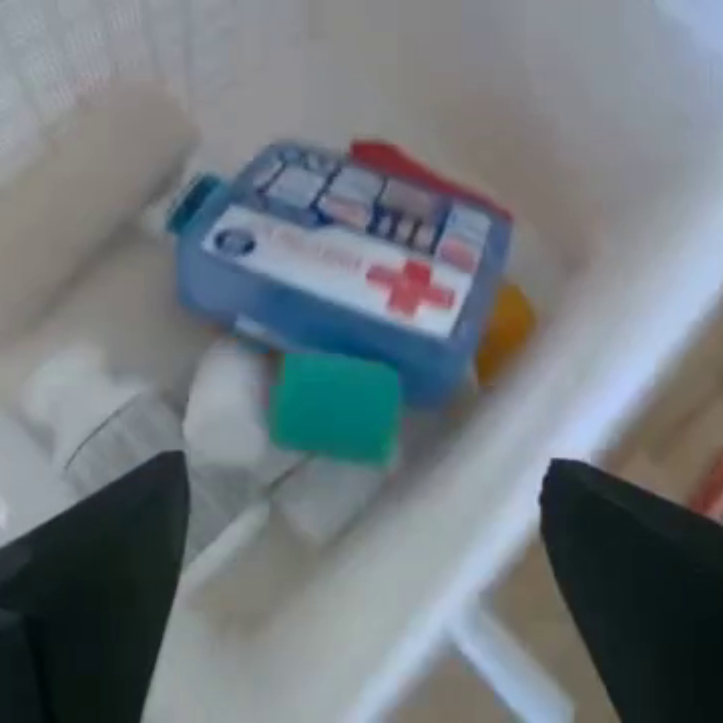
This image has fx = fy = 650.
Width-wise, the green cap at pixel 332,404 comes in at 6.1 cm.
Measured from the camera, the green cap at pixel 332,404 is 30.5 cm away.
